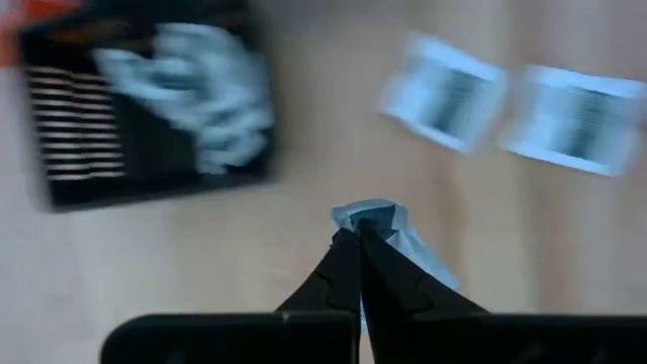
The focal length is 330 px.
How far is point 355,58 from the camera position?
20.4cm

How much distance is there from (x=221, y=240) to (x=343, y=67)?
145mm

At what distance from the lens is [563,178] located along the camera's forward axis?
0.184 metres

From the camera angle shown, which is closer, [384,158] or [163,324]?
[163,324]

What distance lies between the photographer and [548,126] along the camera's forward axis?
182 millimetres

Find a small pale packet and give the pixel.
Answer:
(376, 216)

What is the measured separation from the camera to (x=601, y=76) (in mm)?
176

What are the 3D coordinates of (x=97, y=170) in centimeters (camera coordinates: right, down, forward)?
(-15.8, -1.1, 22.4)

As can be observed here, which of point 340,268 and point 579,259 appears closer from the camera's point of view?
point 340,268

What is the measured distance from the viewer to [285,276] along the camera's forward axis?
22.5 centimetres

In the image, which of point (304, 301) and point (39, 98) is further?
point (39, 98)

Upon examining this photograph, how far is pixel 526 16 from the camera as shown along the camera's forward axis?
7.15 inches

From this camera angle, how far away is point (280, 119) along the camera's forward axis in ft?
0.712

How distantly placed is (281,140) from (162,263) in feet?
0.436

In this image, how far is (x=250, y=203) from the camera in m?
0.227

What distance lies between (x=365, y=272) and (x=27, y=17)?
0.829 feet

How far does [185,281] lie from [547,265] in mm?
242

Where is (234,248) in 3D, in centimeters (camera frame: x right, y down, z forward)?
(-6.6, 4.4, 23.2)

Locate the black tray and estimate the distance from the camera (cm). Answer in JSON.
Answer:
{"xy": [143, 105], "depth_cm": 23.3}
